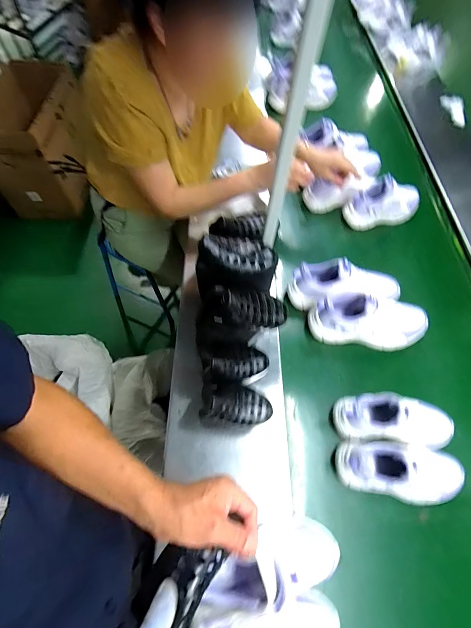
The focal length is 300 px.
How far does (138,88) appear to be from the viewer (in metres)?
0.730

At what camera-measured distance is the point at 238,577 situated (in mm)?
468

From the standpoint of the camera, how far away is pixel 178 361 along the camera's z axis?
695mm

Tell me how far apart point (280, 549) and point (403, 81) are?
1746 mm

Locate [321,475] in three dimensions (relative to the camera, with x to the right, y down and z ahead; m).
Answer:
(0.182, 0.342, 0.639)

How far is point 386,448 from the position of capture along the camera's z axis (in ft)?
1.814

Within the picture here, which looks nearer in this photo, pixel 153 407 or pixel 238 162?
pixel 238 162

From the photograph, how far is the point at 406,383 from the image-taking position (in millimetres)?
705

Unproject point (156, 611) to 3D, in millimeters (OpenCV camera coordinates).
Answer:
(-78, 294, 298)

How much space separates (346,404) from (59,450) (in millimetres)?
517

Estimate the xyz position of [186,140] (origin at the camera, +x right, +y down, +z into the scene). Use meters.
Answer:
(-0.130, -0.459, 0.801)

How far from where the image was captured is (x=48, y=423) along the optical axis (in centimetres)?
32.7

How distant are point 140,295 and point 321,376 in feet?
3.546

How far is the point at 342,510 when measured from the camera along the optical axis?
599mm

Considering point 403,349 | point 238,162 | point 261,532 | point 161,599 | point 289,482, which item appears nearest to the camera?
point 161,599

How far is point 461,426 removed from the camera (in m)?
0.650

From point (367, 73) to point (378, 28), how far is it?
16.6 cm

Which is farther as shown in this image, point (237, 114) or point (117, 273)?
point (117, 273)

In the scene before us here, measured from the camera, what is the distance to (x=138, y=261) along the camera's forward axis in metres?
1.026

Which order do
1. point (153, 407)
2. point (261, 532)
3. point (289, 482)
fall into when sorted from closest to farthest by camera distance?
point (261, 532), point (289, 482), point (153, 407)

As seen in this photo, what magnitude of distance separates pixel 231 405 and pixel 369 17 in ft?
6.143

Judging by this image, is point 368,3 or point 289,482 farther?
point 368,3

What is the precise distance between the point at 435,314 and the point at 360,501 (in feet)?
1.656
